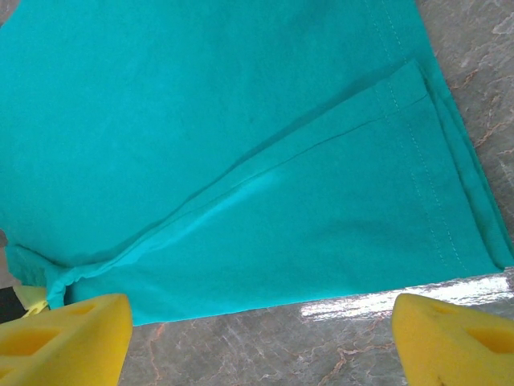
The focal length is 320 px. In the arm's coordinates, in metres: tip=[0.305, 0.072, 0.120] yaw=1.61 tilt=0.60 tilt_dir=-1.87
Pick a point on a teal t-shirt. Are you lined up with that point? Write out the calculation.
Teal t-shirt: at (210, 157)
Going straight down, the gripper lands at: (360, 212)
Offset right in the picture ≈ -0.107 m
Offset up in the picture ≈ 0.023 m
Picture right, in the arm's axes = (cos(yaw), sin(yaw)) = (cos(1.61), sin(1.61)) = (-0.039, 0.999)
Picture up, in the arm's axes = (-sin(yaw), cos(yaw)) = (-0.999, -0.039)
Move = offset right × picture right + offset up × picture up = -0.107 × (-0.039, 0.999) + 0.023 × (-0.999, -0.039) = (-0.019, -0.108) m
Goal = tip + move = (0.305, 0.072) + (-0.019, -0.108) = (0.286, -0.036) m
Length of the move = √((-0.019)² + (-0.108)²) = 0.110 m
Lined up (within 0.02 m)? 0.110 ≥ 0.02, so no
